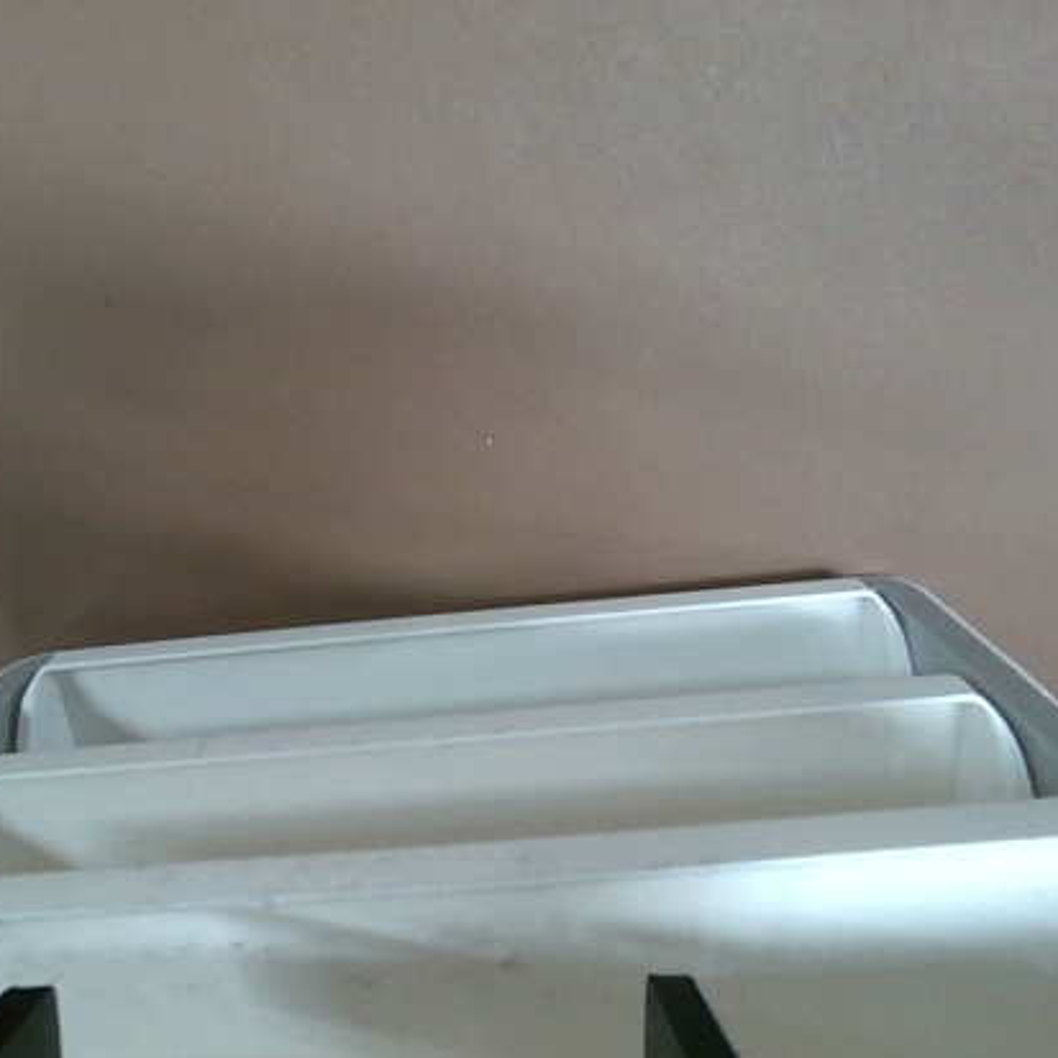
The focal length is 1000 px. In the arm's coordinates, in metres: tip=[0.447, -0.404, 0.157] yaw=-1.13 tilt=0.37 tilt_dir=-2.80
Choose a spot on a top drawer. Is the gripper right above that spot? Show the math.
Top drawer: at (439, 897)
Where the gripper would land: (361, 969)
Gap right in the image ≈ 0.014 m
Gap up in the image ≈ 0.015 m
Image right, in the arm's axes = (cos(yaw), sin(yaw)) = (cos(-1.13), sin(-1.13)) = (0.427, -0.904)
Image up, in the arm's axes = (-sin(yaw), cos(yaw)) = (0.904, 0.427)
Move = gap right * image right + gap up * image up = 0.014 * (0.427, -0.904) + 0.015 * (0.904, 0.427) = (0.020, -0.006) m
Goal = tip + move = (0.447, -0.404) + (0.020, -0.006) = (0.467, -0.410) m
Distance to move = sqrt(0.020^2 + (-0.006)^2) = 0.021 m
Lined up (within 0.02 m)? 0.021 >= 0.02, so no
